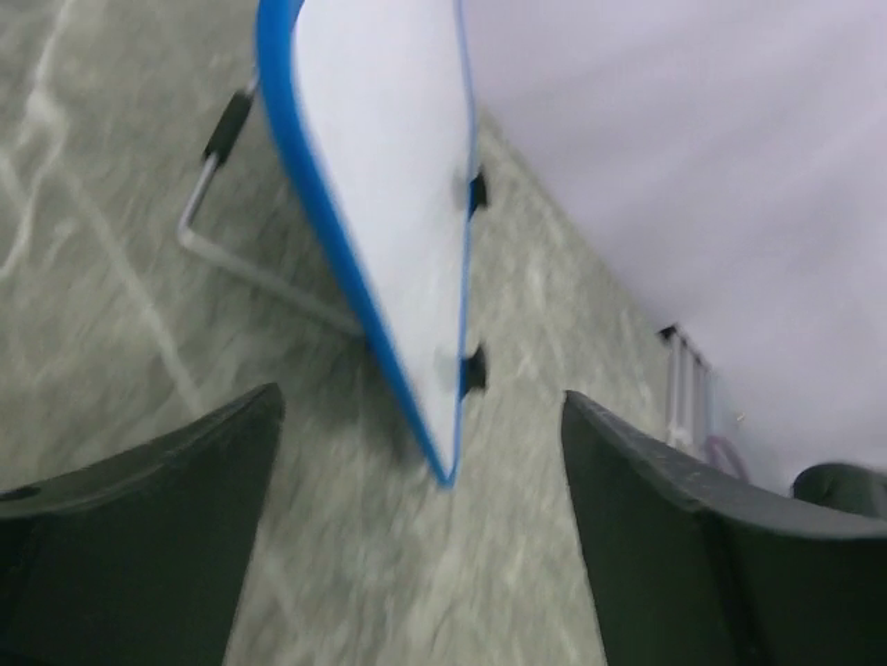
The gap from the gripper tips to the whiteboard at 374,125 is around 3.0 inches.
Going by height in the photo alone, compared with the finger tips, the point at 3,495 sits lower.
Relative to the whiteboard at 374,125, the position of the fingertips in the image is lower.
